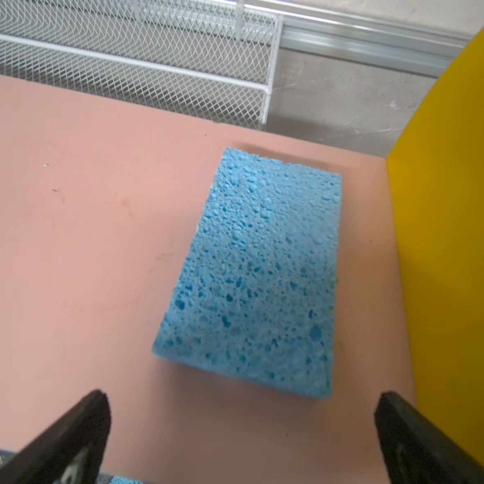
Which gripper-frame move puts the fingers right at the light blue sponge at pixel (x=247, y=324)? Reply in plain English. 0.1 in to the right, 0.1 in up and 1.3 in forward in the gripper frame.
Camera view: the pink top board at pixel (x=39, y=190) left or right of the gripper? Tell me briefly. From what I can see, left.
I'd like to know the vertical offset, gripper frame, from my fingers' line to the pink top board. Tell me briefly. 1.7 in up in the wrist view.
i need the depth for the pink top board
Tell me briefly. Close to 6.3 in.
